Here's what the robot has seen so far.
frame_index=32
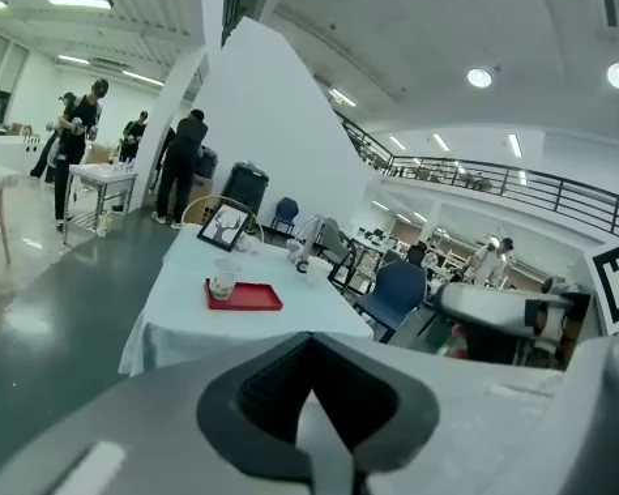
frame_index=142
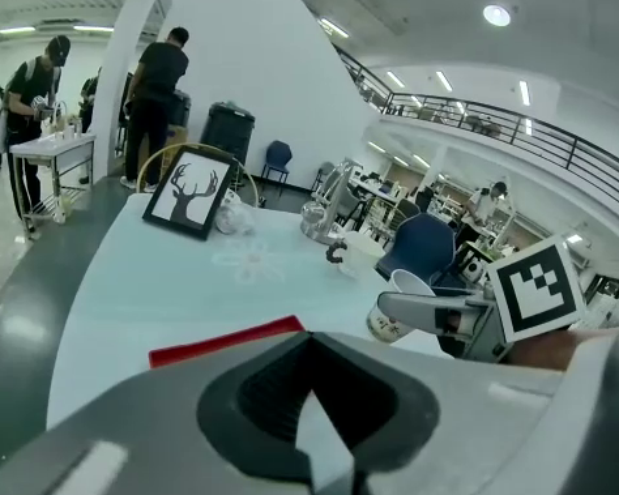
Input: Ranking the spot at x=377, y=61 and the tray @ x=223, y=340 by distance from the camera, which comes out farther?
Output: the spot at x=377, y=61
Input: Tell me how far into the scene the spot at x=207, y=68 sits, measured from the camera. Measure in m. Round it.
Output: 1.9 meters
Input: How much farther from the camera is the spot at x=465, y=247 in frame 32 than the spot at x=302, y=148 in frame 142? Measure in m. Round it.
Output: 1.2 meters
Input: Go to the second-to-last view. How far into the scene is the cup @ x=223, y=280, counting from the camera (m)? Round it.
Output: 0.4 meters
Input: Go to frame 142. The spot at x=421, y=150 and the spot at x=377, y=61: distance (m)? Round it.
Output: 2.5 meters
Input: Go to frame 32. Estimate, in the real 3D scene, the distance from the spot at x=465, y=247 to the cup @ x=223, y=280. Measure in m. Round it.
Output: 5.8 meters
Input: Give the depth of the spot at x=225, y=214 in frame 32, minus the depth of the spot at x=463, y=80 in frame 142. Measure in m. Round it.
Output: -2.0 meters
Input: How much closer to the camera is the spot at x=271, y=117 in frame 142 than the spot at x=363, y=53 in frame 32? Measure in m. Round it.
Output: 0.8 meters
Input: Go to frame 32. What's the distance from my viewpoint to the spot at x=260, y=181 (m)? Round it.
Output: 2.8 meters
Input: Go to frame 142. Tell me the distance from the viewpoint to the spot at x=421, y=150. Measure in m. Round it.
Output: 4.1 meters
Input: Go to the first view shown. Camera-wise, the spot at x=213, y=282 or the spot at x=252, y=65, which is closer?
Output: the spot at x=213, y=282
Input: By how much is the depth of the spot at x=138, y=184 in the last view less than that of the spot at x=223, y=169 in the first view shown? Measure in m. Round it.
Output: 2.4 meters
